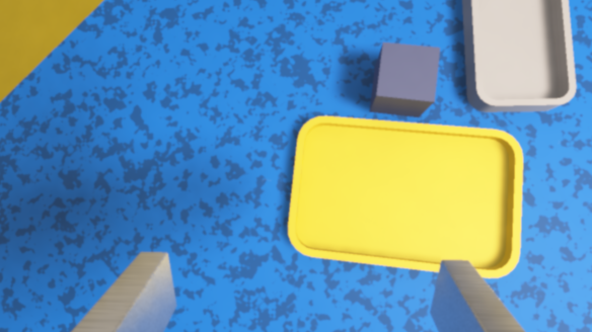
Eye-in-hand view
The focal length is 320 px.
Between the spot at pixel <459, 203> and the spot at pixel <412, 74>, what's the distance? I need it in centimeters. 10.6
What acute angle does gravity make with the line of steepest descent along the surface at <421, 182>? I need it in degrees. 90
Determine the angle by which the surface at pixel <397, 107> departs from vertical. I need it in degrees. 0
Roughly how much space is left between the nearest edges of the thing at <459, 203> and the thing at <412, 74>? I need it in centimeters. 0.8
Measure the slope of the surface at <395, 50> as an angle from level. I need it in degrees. 0
